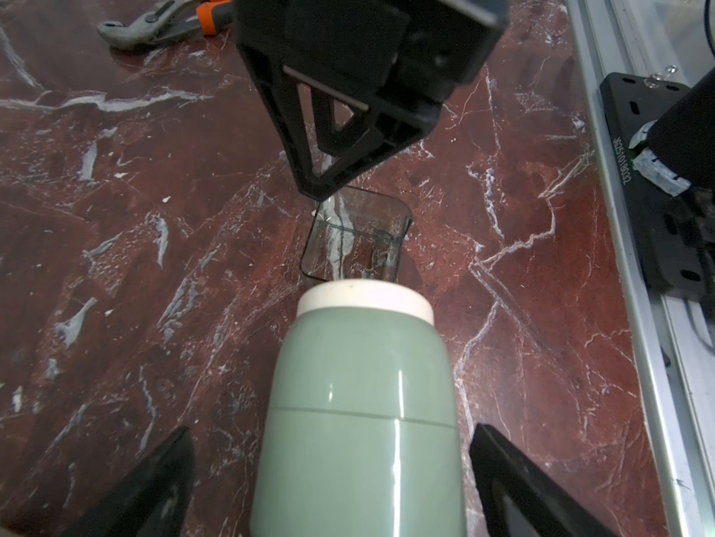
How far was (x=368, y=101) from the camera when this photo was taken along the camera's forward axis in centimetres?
9.2

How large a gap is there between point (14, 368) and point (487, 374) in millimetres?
246

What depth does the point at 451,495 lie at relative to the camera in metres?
0.081

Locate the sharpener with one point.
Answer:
(359, 394)

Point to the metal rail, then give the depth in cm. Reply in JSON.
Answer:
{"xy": [640, 313], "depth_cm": 19.5}

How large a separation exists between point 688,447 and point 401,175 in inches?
8.14

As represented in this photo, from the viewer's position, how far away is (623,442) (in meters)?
0.163

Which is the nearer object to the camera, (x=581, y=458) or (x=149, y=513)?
(x=149, y=513)

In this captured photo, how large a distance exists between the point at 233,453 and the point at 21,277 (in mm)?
158

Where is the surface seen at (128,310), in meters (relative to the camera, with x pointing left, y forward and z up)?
(0.129, 0.158, -0.022)

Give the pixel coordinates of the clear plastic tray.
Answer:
[357, 242]

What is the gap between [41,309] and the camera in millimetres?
152

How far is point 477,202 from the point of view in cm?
22.0

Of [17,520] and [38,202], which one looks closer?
[17,520]

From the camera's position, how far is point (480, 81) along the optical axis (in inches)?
11.07

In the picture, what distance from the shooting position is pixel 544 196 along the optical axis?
0.229 metres

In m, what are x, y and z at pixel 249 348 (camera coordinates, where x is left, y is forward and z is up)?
(0.059, 0.158, -0.040)

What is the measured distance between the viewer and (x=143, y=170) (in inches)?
7.81

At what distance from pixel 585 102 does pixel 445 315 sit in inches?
9.59

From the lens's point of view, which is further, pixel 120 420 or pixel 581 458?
pixel 581 458
